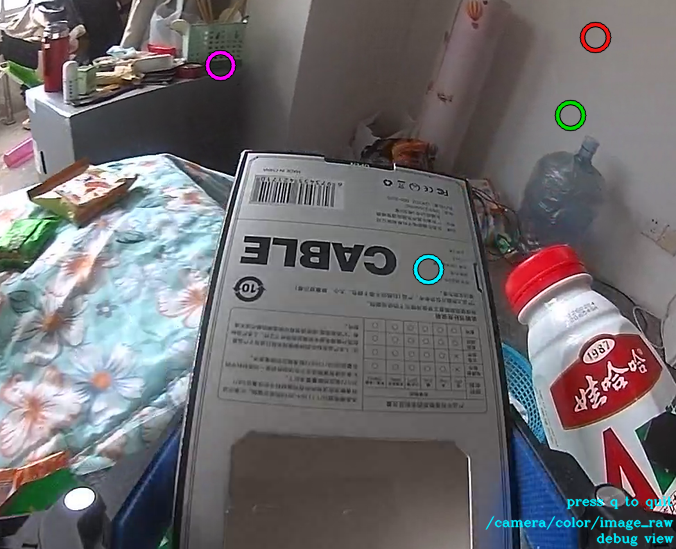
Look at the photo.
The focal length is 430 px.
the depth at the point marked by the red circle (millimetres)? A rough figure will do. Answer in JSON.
{"answer_mm": 1106}
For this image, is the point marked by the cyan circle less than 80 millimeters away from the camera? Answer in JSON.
{"answer": false}
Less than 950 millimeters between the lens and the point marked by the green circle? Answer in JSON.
{"answer": false}
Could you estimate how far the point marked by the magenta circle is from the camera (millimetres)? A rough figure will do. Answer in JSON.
{"answer_mm": 1140}
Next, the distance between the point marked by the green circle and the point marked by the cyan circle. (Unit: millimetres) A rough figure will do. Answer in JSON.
{"answer_mm": 1533}
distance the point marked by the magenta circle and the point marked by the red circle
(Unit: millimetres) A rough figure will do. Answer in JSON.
{"answer_mm": 1244}
